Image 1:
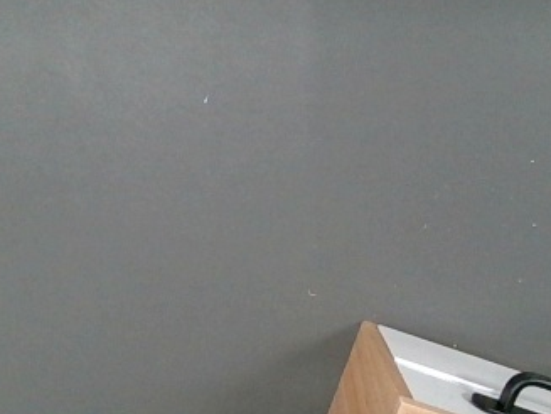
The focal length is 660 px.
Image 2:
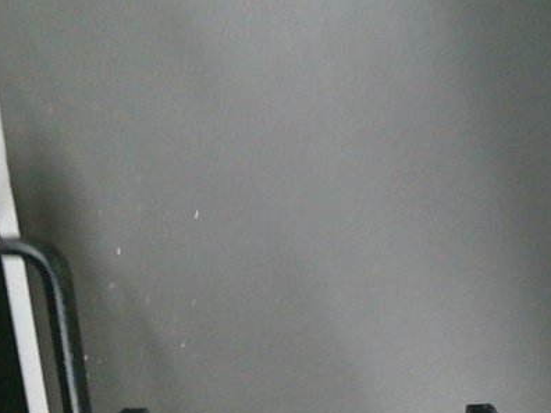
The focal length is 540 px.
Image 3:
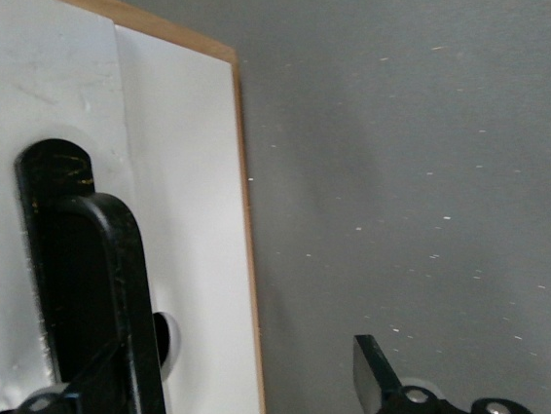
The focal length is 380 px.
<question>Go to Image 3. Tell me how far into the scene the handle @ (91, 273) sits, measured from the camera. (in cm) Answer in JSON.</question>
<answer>{"value_cm": 14.3}</answer>
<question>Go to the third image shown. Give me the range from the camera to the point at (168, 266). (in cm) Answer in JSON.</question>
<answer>{"value_cm": 19.6}</answer>
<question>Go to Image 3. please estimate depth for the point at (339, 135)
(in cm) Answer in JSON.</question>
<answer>{"value_cm": 24.8}</answer>
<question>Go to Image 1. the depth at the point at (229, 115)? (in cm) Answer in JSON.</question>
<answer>{"value_cm": 60.7}</answer>
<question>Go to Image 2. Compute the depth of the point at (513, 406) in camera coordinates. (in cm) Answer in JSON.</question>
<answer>{"value_cm": 39.7}</answer>
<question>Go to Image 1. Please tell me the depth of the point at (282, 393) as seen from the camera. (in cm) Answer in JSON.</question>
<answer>{"value_cm": 62.7}</answer>
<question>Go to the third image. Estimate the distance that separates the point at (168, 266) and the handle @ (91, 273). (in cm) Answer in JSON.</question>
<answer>{"value_cm": 5.5}</answer>
